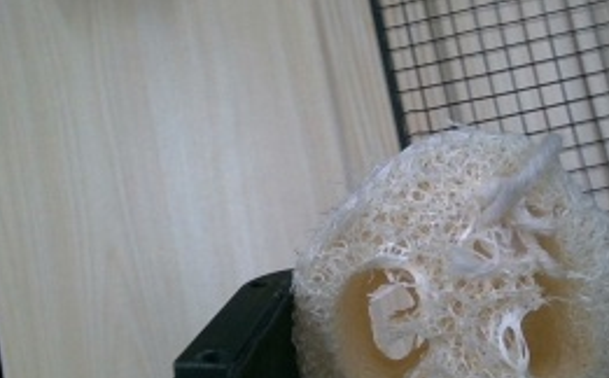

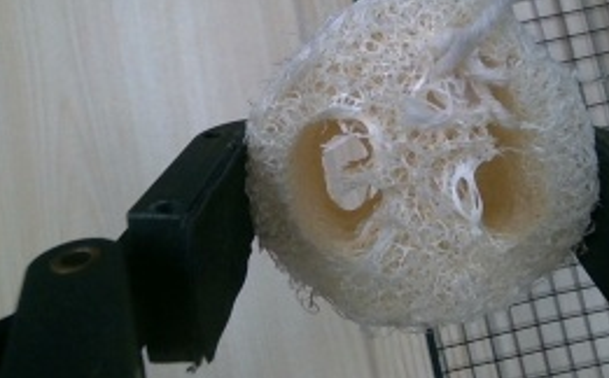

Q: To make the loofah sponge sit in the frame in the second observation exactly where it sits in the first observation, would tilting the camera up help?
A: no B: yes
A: B
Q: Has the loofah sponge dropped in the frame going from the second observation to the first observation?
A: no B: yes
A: B
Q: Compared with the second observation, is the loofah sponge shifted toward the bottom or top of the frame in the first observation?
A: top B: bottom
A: B
